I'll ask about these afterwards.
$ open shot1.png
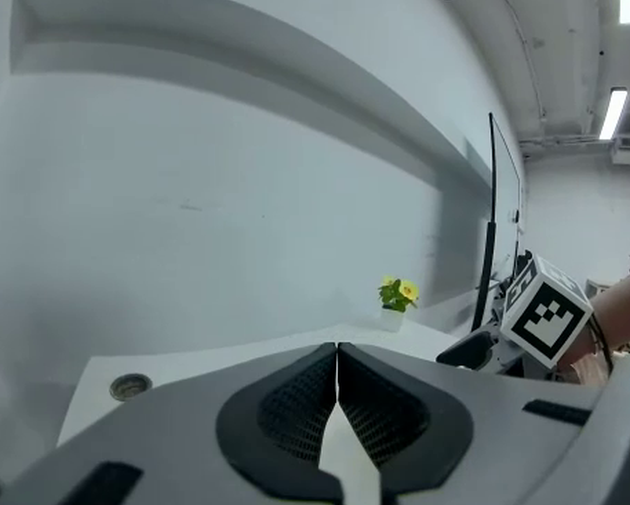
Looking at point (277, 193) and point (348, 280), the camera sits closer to point (277, 193).
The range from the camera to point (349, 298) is 0.755 m.
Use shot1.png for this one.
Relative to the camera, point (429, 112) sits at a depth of 0.667 m.
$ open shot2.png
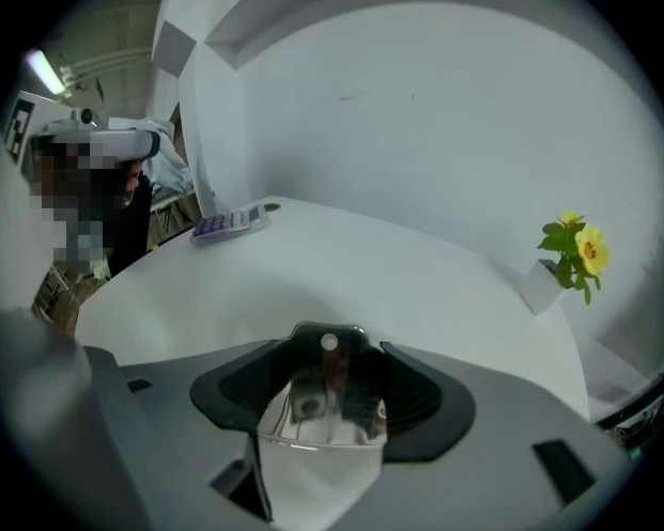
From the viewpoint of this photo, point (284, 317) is 0.157 m away.
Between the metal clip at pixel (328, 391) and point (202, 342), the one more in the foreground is the metal clip at pixel (328, 391).
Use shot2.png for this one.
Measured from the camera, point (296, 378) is 0.091 m away.
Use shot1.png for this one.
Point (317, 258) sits 0.656 m from the camera.
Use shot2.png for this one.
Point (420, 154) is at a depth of 0.313 m.
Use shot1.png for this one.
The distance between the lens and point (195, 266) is 0.469 m.
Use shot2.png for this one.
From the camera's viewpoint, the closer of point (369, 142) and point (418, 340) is point (418, 340).
